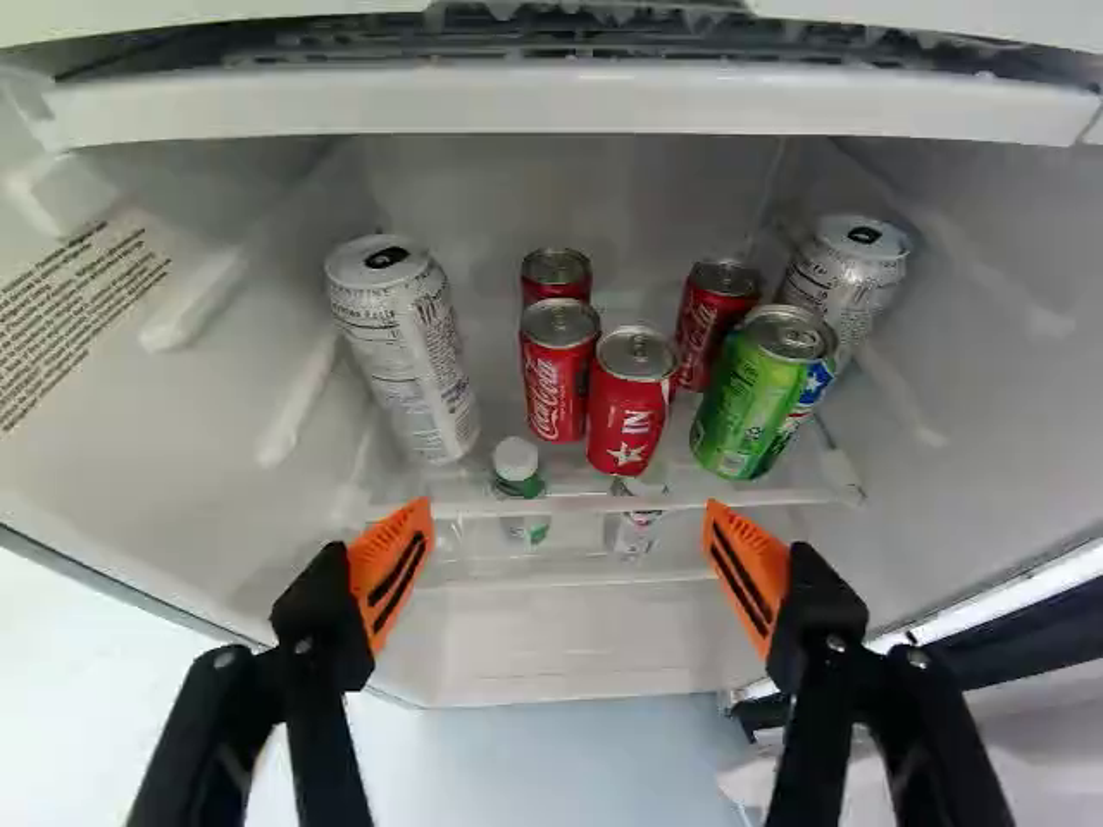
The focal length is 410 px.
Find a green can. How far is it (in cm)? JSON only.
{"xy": [745, 405], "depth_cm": 25.8}
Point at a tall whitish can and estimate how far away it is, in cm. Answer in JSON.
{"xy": [411, 360], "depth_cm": 24.0}
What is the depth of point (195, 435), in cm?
18.6
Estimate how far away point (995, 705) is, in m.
0.224
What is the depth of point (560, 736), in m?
0.530
